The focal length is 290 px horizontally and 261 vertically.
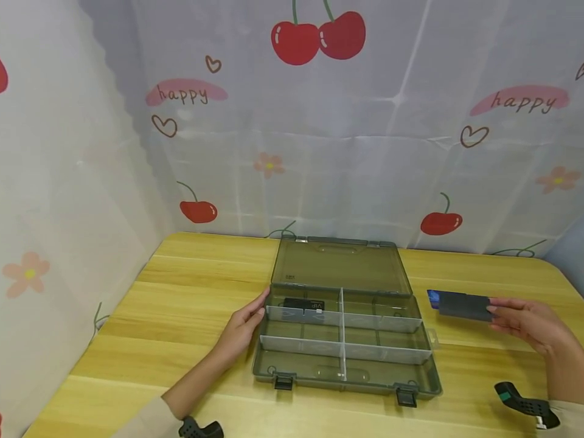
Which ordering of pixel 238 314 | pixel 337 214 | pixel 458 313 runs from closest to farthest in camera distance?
pixel 238 314 < pixel 458 313 < pixel 337 214

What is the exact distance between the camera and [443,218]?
0.698 meters

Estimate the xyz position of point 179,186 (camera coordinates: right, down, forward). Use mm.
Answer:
(-275, -88, 708)

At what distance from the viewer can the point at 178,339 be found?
0.556m

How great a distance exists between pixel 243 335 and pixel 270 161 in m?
0.391

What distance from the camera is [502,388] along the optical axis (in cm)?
43.4

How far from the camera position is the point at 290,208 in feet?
2.375

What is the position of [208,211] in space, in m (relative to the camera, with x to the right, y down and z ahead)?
(-0.218, -0.020, 0.756)

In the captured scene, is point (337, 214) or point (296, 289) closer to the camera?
point (296, 289)

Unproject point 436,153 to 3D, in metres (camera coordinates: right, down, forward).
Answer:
(0.287, -0.144, 0.579)

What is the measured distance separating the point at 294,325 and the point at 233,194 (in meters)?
0.363

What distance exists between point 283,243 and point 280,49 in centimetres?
47.4

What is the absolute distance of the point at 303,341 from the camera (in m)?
0.518

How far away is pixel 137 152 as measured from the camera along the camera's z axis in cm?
60.3

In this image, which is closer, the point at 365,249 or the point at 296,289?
the point at 296,289

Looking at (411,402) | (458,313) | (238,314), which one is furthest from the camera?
(458,313)

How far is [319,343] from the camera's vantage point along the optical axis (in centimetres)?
51.6

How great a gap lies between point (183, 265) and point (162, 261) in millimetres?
60

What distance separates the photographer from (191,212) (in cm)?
76.1

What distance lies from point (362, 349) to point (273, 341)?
15.9 centimetres

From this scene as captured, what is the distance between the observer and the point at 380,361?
1.694 ft

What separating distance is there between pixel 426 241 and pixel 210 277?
21.70 inches

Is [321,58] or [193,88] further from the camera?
[193,88]
